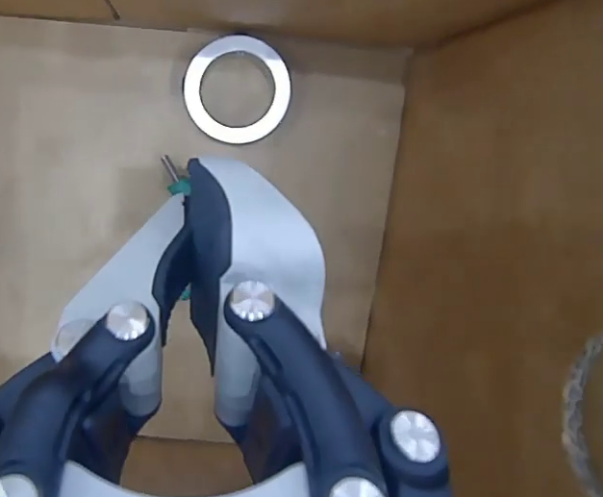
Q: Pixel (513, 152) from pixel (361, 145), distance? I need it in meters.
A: 0.085
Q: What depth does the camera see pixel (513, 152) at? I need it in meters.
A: 0.172
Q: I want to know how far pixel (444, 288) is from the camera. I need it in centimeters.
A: 20.7
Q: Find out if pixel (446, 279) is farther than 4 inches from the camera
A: yes
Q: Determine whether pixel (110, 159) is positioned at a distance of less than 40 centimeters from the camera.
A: yes
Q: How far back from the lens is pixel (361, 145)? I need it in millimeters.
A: 242
